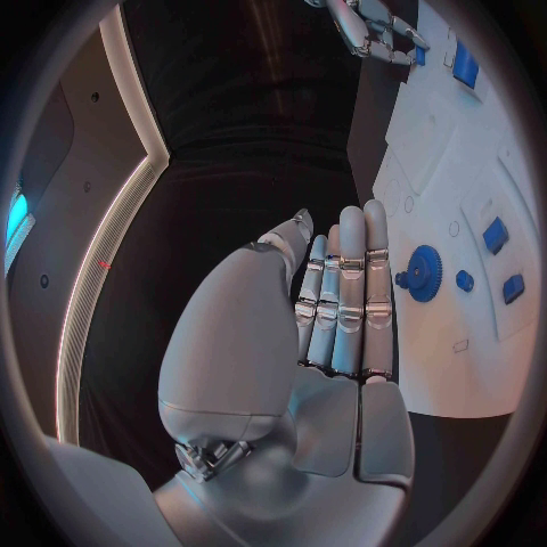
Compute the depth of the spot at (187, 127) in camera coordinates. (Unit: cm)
I'd say 104 cm.
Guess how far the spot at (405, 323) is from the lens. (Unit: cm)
18 cm or so.
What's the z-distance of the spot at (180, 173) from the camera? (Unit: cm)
I'd say 103 cm.
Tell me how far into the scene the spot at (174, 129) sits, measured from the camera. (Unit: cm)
Depth: 108 cm.
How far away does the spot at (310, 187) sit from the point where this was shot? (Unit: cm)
I'd estimate 75 cm.
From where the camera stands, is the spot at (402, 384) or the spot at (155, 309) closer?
The spot at (402, 384) is closer to the camera.
